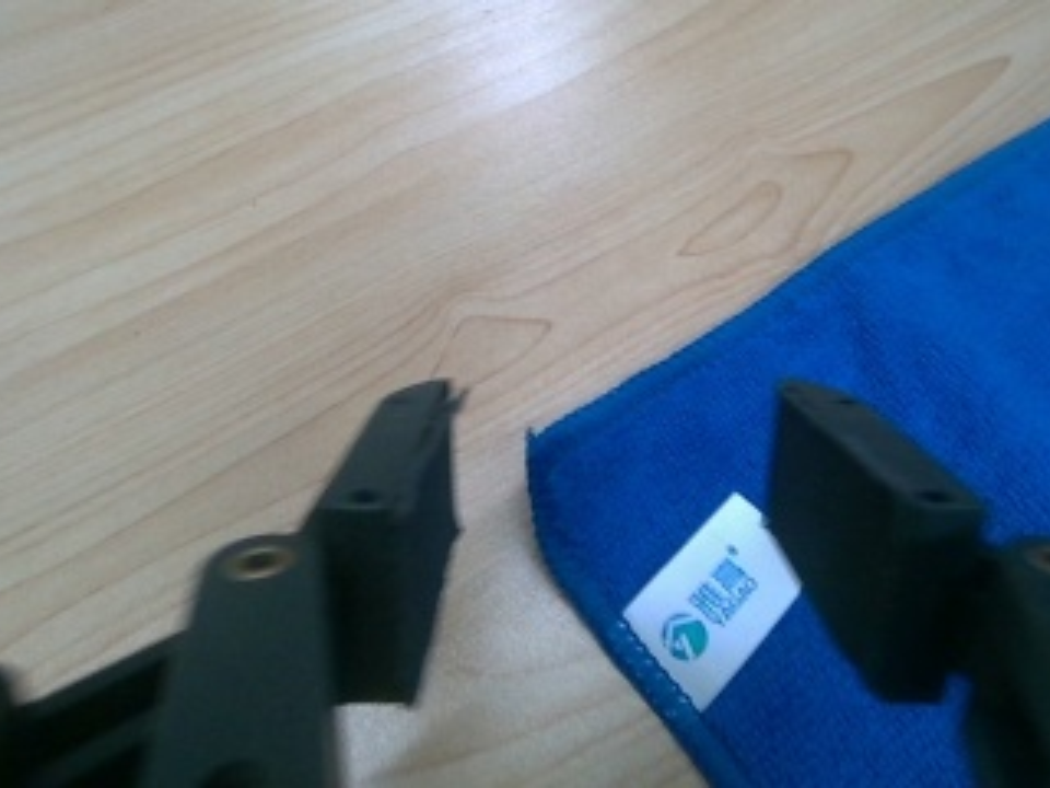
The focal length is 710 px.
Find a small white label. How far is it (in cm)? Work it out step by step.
Pixel: (703, 612)
Edges: (675, 559), (760, 641)
Apparent size = √((760 - 675)² + (641 - 559)²) = 118 px
Real size ≈ 2.1 cm
Distance = focal length × real size / apparent size = 710 × 2.1 / 118 = 12.6 cm
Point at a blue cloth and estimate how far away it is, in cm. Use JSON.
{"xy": [1018, 313], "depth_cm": 16.5}
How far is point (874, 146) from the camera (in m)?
0.192
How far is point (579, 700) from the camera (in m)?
0.123
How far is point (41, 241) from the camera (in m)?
0.165
